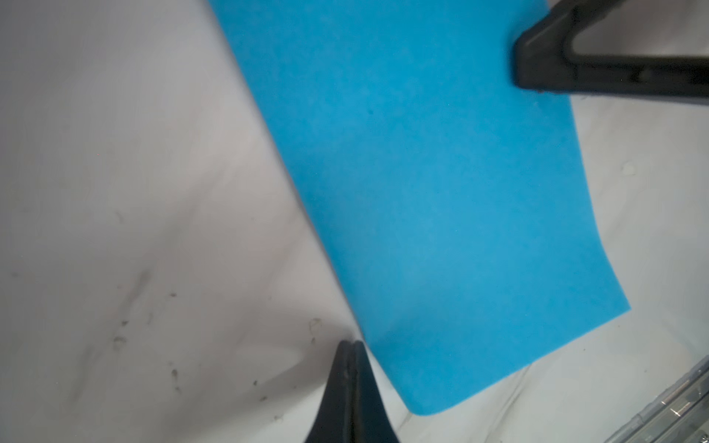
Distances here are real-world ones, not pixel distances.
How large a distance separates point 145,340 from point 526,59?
0.489 ft

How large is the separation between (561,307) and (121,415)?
0.183 meters

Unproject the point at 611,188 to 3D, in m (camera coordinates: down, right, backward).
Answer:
(-0.012, 0.124, -0.117)

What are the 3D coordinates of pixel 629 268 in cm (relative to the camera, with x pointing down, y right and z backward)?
(2.7, 15.2, -13.5)

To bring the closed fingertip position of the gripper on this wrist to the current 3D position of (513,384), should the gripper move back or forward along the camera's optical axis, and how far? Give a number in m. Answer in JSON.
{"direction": "forward", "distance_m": 0.036}

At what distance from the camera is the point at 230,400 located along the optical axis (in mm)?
89

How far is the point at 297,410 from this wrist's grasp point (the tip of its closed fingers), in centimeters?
2.9

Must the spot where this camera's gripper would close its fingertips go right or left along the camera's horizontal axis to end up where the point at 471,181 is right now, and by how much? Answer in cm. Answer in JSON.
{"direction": "right", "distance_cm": 4.6}

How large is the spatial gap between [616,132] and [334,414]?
15.6 cm

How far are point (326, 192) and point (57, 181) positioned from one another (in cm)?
6.9

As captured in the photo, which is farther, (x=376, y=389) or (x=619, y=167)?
(x=619, y=167)

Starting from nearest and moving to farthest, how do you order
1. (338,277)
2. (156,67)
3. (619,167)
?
(156,67) → (338,277) → (619,167)

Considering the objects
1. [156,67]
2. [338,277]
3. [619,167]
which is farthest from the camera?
[619,167]

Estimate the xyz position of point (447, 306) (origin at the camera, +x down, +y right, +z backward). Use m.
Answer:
(0.035, 0.040, -0.102)

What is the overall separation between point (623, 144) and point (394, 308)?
0.127 meters

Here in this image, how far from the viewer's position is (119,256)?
70 millimetres

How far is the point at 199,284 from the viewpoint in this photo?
7.7 centimetres

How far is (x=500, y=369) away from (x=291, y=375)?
0.326 ft

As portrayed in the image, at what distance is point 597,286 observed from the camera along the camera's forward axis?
4.95 inches

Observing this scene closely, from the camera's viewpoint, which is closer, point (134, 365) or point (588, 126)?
point (134, 365)

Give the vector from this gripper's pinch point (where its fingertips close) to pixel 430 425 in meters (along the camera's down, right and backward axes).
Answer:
(0.044, 0.039, -0.025)

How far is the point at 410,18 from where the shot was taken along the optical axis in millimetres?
75

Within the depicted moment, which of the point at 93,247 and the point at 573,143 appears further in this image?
the point at 573,143

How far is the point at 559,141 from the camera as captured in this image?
0.326ft

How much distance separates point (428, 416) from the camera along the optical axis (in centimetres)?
11.8

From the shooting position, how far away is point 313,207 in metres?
0.081

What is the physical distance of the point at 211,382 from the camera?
0.085 m
